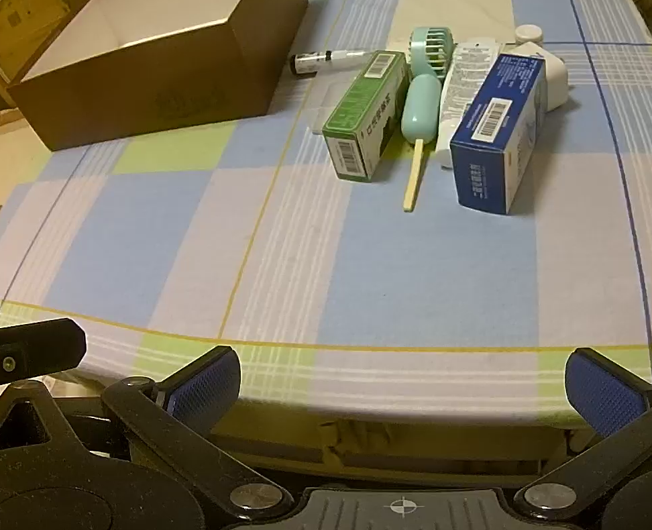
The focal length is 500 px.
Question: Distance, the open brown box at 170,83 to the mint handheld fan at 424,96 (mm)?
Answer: I get 269 mm.

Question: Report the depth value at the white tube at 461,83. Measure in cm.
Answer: 41.6 cm.

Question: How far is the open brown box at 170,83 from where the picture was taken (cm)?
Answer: 49.2 cm.

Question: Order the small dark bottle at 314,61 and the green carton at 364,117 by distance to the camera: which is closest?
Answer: The green carton.

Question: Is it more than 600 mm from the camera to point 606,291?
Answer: No

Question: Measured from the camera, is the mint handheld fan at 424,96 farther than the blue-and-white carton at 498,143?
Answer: Yes

